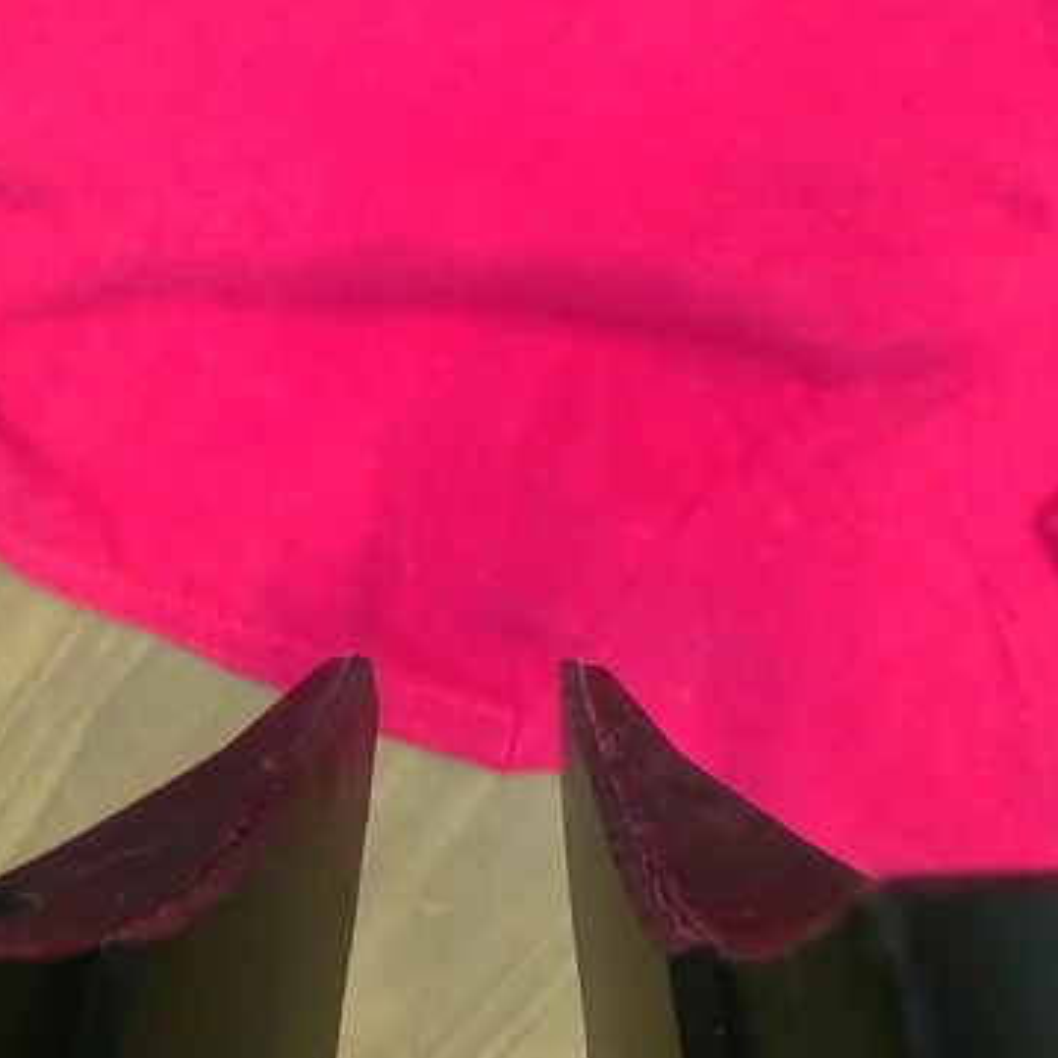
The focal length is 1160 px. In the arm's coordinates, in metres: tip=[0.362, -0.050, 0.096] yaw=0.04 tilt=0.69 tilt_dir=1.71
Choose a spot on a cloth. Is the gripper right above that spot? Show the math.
Cloth: at (832, 287)
Where the gripper would land: (514, 555)
Error right in the picture ≈ 0.059 m
Error up in the picture ≈ 0.052 m
Picture right, in the arm's axes = (cos(yaw), sin(yaw)) = (cos(0.04), sin(0.04)) = (0.999, 0.040)
Picture up, in the arm's axes = (-sin(yaw), cos(yaw)) = (-0.040, 0.999)
Move = error right * picture right + error up * picture up = 0.059 * (0.999, 0.040) + 0.052 * (-0.040, 0.999) = (0.057, 0.054) m
New position = tip + move = (0.362, -0.050) + (0.057, 0.054) = (0.419, 0.004) m
Length of the move = sqrt(0.057^2 + 0.054^2) = 0.079 m
Lined up (within 0.02 m)? 0.079 >= 0.02, so no
